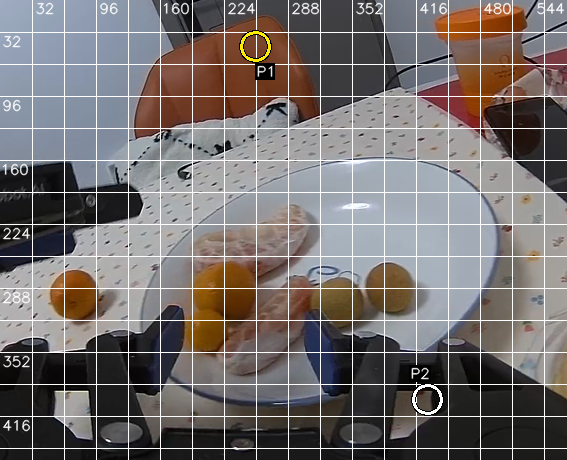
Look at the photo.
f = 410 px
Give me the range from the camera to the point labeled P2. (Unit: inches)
Its depth is about 6.5 inches.
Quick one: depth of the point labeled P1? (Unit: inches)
It's roughly 34.7 inches from the lens.
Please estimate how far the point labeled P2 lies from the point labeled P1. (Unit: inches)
Somewhere around 34.7 inches.
